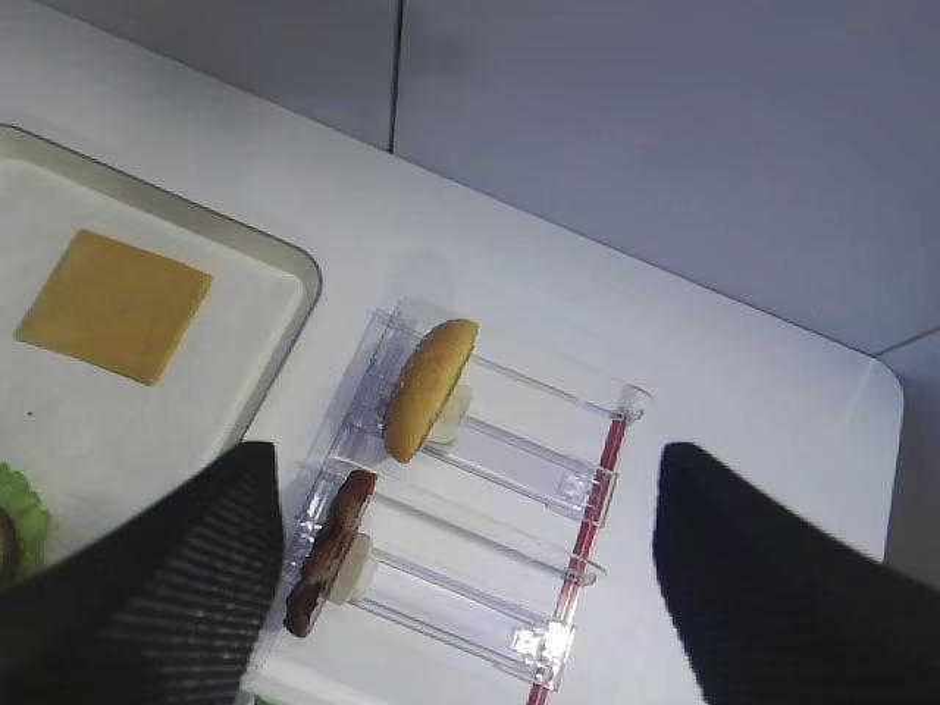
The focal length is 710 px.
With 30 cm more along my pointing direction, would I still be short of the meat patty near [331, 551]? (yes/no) no
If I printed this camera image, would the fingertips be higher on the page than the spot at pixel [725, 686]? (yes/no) yes
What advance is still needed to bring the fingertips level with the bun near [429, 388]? 246 mm
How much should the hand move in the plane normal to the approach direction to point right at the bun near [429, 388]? 22 mm left, 105 mm down
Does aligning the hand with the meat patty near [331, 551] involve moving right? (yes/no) no
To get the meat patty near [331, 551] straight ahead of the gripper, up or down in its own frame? down
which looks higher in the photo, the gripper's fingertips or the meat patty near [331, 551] the gripper's fingertips
